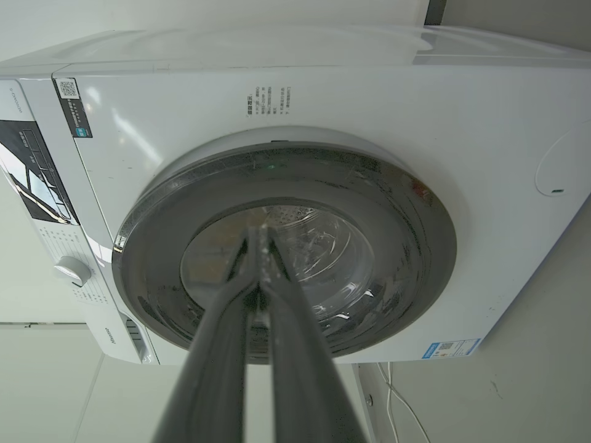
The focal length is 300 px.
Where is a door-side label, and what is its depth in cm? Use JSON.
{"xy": [65, 85], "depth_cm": 31.9}
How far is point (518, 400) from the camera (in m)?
0.595
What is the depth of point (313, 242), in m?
0.527
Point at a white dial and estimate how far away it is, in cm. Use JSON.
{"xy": [76, 272], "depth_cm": 49.7}
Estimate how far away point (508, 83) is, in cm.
33.1
